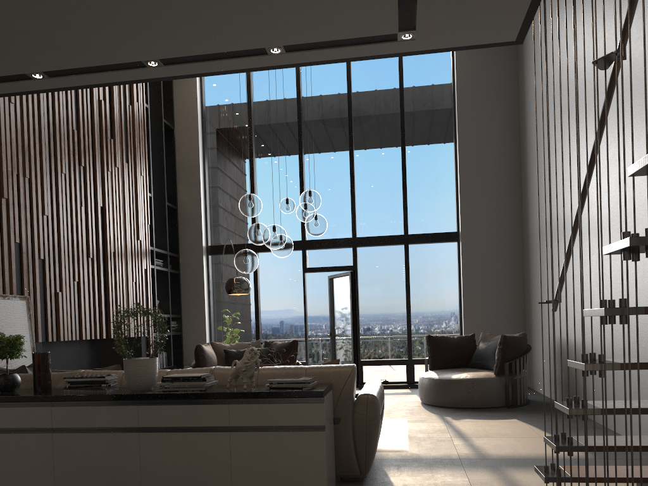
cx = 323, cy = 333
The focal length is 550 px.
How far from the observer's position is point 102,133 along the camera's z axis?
6.79 meters

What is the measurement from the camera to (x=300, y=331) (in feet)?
31.1

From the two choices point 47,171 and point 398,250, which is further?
point 398,250

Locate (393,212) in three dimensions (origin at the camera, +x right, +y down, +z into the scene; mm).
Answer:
(1165, -2004, 9229)

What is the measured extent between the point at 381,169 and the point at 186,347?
4463 mm

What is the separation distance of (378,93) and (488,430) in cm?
630

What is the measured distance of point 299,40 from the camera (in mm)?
3044

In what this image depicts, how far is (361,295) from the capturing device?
9.33 m

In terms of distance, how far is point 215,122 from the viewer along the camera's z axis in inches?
379

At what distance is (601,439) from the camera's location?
285cm

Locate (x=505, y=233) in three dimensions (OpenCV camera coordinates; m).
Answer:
(2.86, -1.57, 8.72)

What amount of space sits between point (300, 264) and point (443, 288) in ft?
7.99

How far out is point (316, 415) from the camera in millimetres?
3228

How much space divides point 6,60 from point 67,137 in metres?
3.20

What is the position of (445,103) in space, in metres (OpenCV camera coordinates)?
(2.00, -3.76, 9.07)

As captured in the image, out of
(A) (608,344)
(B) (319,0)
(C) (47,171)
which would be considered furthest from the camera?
(C) (47,171)

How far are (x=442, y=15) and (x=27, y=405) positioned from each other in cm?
332

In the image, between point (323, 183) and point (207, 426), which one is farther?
point (323, 183)

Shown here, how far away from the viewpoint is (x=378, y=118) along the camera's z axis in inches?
363

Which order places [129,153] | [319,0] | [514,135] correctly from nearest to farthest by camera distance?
[319,0] → [129,153] → [514,135]

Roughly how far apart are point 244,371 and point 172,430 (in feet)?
1.85

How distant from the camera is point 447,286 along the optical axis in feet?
30.0

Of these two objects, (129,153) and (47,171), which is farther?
(129,153)
